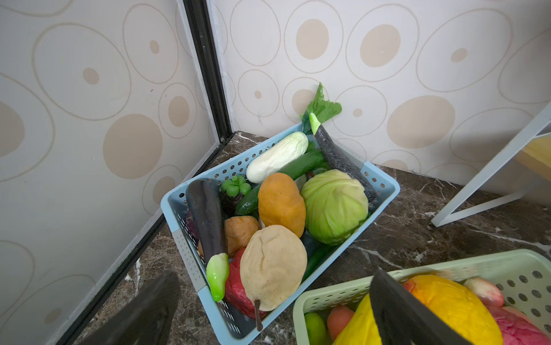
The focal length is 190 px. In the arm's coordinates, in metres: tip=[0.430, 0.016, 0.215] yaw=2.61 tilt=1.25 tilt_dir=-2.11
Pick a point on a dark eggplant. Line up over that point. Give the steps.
Dark eggplant: at (206, 214)
Where the gripper would land: (269, 329)
Error right in the picture ≈ -0.080 m
Error up in the picture ≈ 0.106 m
Picture right, in the arm's axes = (cos(yaw), sin(yaw)) = (cos(2.61), sin(2.61)) = (-0.862, 0.507)
Picture up, in the arm's axes = (-sin(yaw), cos(yaw)) = (-0.507, -0.862)
Move = error right · picture right + error up · picture up = -0.080 · (-0.862, 0.507) + 0.106 · (-0.507, -0.862) = (0.015, -0.132) m
Target = tip + move = (0.430, 0.016) + (0.015, -0.132) = (0.445, -0.116) m
Length of the move = √(0.015² + (-0.132)²) = 0.133 m
Lined up before the move (within 0.02 m)? 0.133 ≥ 0.02, so no
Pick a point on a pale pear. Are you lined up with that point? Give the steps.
Pale pear: at (272, 266)
Where the gripper would land: (269, 329)
Error right in the picture ≈ 0.002 m
Error up in the picture ≈ 0.037 m
Picture right, in the arm's axes = (cos(yaw), sin(yaw)) = (cos(2.61), sin(2.61)) = (-0.862, 0.507)
Picture up, in the arm's axes = (-sin(yaw), cos(yaw)) = (-0.507, -0.862)
Move = error right · picture right + error up · picture up = 0.002 · (-0.862, 0.507) + 0.037 · (-0.507, -0.862) = (-0.020, -0.031) m
Target = tip + move = (0.430, 0.016) + (-0.020, -0.031) = (0.410, -0.015) m
Length of the move = √((-0.020)² + (-0.031)²) = 0.037 m
Lined up (within 0.02 m)? 0.037 ≥ 0.02, so no
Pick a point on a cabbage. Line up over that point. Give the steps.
Cabbage: at (333, 206)
Where the gripper would land: (269, 329)
Error right in the picture ≈ 0.081 m
Error up in the picture ≈ 0.114 m
Picture right, in the arm's axes = (cos(yaw), sin(yaw)) = (cos(2.61), sin(2.61)) = (-0.862, 0.507)
Picture up, in the arm's axes = (-sin(yaw), cos(yaw)) = (-0.507, -0.862)
Move = error right · picture right + error up · picture up = 0.081 · (-0.862, 0.507) + 0.114 · (-0.507, -0.862) = (-0.128, -0.057) m
Target = tip + move = (0.430, 0.016) + (-0.128, -0.057) = (0.302, -0.041) m
Length of the move = √((-0.128)² + (-0.057)²) = 0.140 m
Lined up before the move (within 0.02 m)? 0.140 ≥ 0.02, so no
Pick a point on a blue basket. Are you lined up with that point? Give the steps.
Blue basket: at (384, 185)
Where the gripper would land: (269, 329)
Error right in the picture ≈ 0.180 m
Error up in the picture ≈ 0.166 m
Picture right, in the arm's axes = (cos(yaw), sin(yaw)) = (cos(2.61), sin(2.61)) = (-0.862, 0.507)
Picture up, in the arm's axes = (-sin(yaw), cos(yaw)) = (-0.507, -0.862)
Move = error right · picture right + error up · picture up = 0.180 · (-0.862, 0.507) + 0.166 · (-0.507, -0.862) = (-0.239, -0.052) m
Target = tip + move = (0.430, 0.016) + (-0.239, -0.052) = (0.191, -0.036) m
Length of the move = √((-0.239)² + (-0.052)²) = 0.245 m
Lined up (within 0.02 m)? 0.245 ≥ 0.02, so no
